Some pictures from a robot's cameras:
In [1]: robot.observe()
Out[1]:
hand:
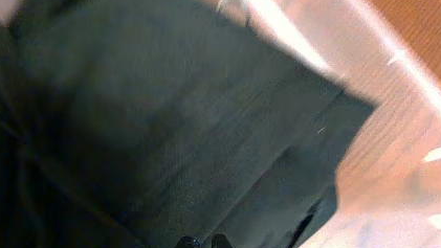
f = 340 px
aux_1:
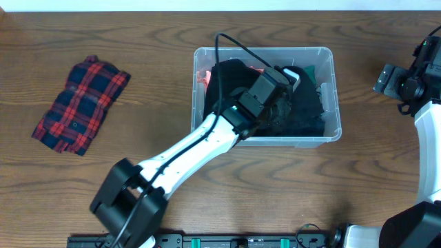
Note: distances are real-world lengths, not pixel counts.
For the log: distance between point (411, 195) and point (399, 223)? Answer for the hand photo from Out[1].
The vector from point (411, 195) to point (399, 223) has a length of 3.0 cm.
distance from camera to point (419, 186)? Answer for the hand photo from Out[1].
Point (419, 186) is at a depth of 31.6 cm.
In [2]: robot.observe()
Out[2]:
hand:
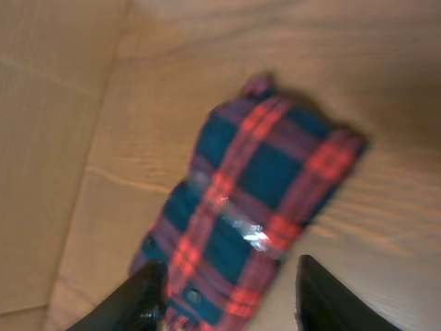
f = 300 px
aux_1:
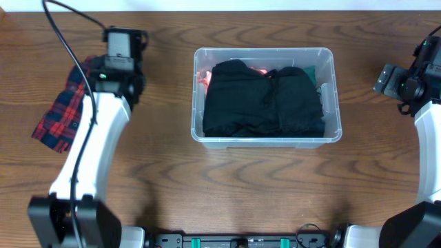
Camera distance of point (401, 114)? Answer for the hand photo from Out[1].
The depth of point (401, 114) is 33.6 cm.
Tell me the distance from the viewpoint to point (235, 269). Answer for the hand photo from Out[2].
The range from the camera to point (235, 269) is 28.3 cm.
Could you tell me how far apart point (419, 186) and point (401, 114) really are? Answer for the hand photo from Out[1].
The real-world distance between point (419, 186) and point (401, 114) is approximately 6.9 cm.
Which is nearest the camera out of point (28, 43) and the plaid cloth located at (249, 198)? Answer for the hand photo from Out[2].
For point (28, 43) versus the plaid cloth located at (249, 198), closer to the camera is the plaid cloth located at (249, 198).
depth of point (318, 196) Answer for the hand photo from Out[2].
Point (318, 196) sits 25.5 cm from the camera.
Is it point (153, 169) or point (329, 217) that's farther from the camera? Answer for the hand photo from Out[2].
Between point (153, 169) and point (329, 217), the greater distance from the camera belongs to point (153, 169).
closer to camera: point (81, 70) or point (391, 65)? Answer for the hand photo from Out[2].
Of point (391, 65) and point (81, 70), the one nearer the lens is point (391, 65).
